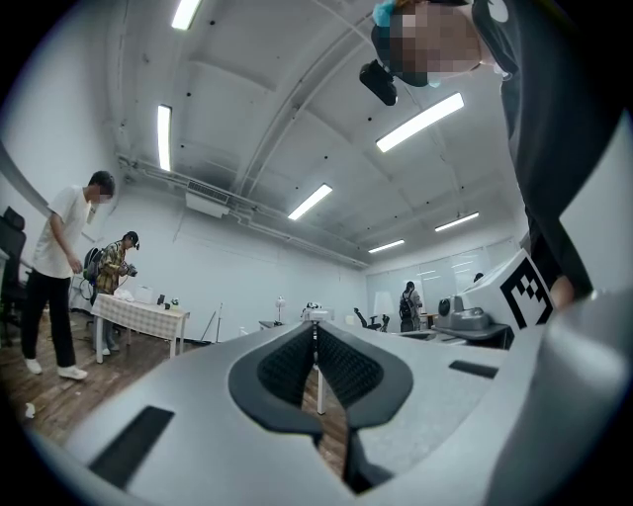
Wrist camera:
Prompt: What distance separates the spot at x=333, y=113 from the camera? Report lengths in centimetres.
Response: It's 189.2cm away.

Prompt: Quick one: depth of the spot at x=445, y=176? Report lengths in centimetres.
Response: About 279.3cm.

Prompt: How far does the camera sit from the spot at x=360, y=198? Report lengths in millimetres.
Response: Maybe 3820mm.

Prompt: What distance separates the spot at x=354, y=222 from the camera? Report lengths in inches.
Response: Looks like 195.7in.

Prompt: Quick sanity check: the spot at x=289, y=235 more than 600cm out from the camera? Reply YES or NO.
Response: NO.

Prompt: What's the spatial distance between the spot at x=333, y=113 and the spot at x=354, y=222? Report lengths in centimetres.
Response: 350.2cm

